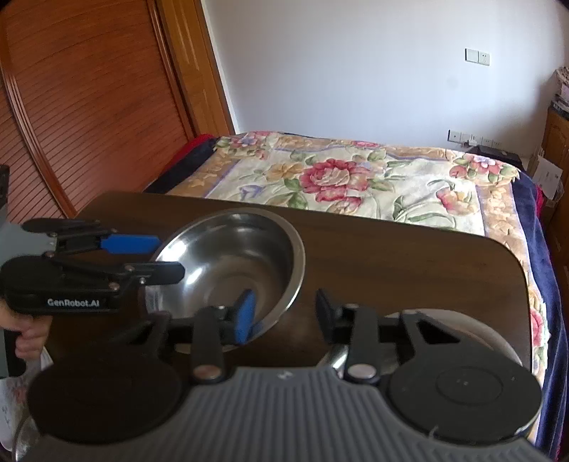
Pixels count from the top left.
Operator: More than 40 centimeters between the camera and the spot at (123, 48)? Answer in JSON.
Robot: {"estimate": true}
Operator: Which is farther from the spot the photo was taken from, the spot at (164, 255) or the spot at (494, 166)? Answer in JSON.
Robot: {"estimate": "spot at (494, 166)"}
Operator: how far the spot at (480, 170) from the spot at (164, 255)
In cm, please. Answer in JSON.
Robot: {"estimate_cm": 106.7}
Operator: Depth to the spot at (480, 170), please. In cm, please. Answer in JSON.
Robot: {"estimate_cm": 79.0}
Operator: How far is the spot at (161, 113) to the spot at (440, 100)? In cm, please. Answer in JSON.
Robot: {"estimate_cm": 160.1}
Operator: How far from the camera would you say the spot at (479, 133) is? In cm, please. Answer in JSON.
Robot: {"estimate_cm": 130.4}
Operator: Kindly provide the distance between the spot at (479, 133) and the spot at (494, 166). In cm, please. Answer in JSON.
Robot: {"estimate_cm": 80.5}
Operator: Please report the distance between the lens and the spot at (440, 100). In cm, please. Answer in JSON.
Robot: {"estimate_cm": 131.9}
